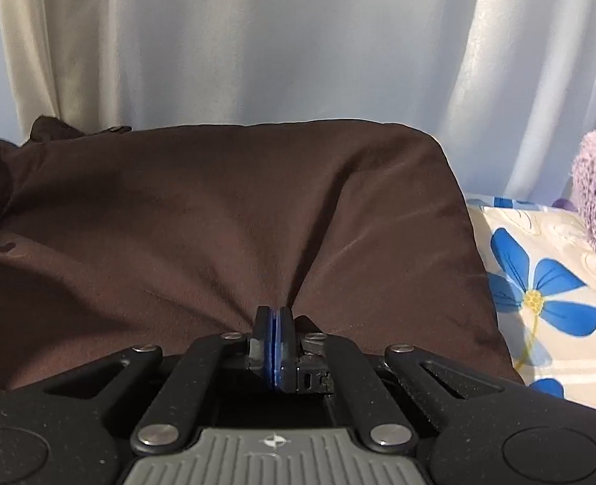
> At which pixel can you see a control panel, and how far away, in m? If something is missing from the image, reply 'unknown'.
unknown
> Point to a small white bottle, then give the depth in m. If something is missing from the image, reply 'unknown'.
unknown
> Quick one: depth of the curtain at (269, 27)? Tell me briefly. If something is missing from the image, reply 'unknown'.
The curtain at (269, 27) has a depth from the camera of 0.339 metres.
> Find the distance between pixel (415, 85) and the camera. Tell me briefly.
The range from the camera to pixel (415, 85) is 0.378 metres.
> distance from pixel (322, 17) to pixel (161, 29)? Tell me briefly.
Straight-line distance, pixel (322, 17) to pixel (161, 29): 0.159 metres.
